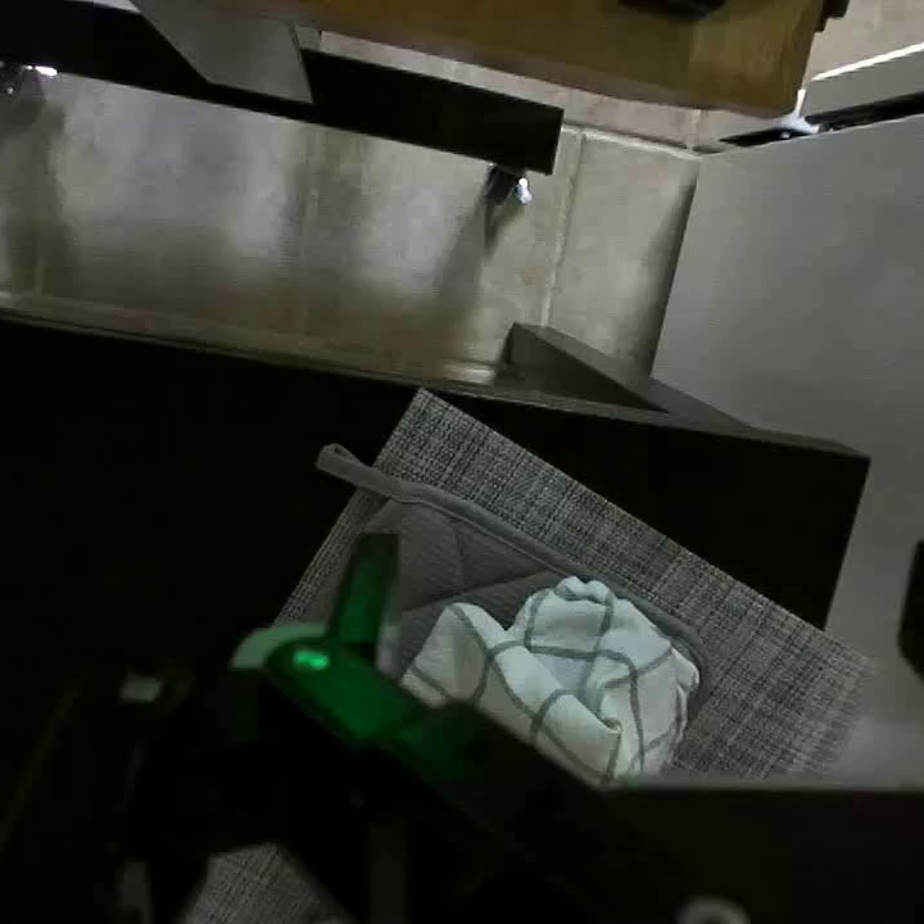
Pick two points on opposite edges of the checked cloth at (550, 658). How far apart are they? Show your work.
Real size ≈ 13.1 cm
Endpoints: (444, 607), (687, 724)
Apparent size = √((687 − 444)² + (724 − 607)²) = 270 px
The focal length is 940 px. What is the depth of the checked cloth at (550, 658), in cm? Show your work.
Distance = focal length × real size ÷ apparent size = 940 × 13.1 ÷ 270 = 45.6 cm
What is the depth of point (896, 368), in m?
0.729
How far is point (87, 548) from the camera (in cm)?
45.0
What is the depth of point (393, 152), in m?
1.129
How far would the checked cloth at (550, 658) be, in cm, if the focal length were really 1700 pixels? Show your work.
Distance = focal length × real size ÷ apparent size = 1700 × 13.1 ÷ 270 = 82.5 cm
